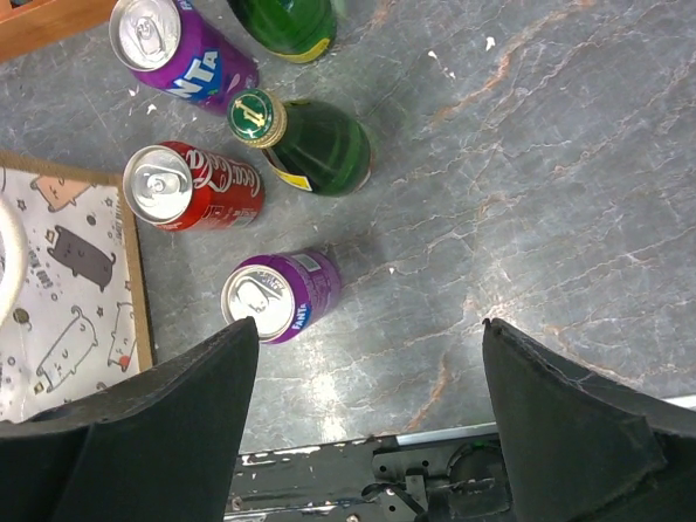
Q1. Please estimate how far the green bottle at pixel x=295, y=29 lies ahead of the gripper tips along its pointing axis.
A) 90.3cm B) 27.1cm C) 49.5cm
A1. B

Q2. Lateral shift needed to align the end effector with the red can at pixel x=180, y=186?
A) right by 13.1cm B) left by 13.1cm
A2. B

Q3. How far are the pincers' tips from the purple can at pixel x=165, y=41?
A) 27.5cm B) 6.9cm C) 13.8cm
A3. A

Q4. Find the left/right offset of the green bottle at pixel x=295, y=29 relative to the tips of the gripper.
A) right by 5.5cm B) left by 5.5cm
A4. B

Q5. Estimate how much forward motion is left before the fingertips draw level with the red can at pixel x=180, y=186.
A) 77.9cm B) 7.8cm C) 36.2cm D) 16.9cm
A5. D

